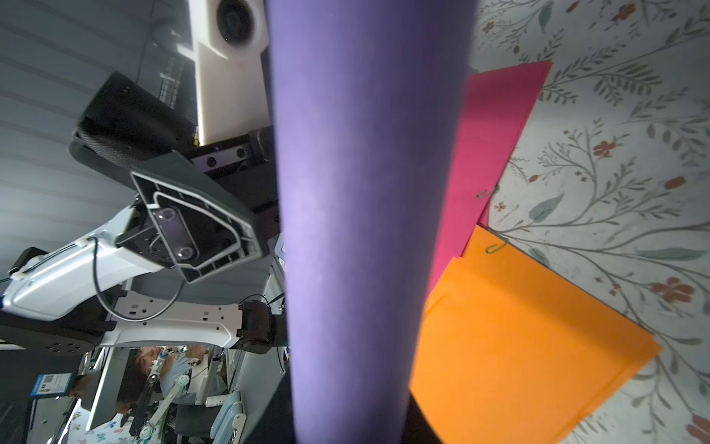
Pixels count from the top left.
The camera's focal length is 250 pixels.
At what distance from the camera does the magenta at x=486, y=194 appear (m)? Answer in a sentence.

The depth of the magenta at x=486, y=194 is 0.277m.

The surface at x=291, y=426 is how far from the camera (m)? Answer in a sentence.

The distance from the camera to the surface at x=291, y=426 is 0.061m.

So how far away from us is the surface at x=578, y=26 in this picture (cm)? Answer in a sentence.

The range from the camera to the surface at x=578, y=26 is 23.7cm.

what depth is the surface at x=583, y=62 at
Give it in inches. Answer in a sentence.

The surface at x=583, y=62 appears at a camera distance of 9.0in.

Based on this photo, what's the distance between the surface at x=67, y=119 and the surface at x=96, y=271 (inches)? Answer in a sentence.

The Euclidean distance from the surface at x=67, y=119 to the surface at x=96, y=271 measures 18.6in.

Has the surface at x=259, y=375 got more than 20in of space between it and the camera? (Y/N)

Y.

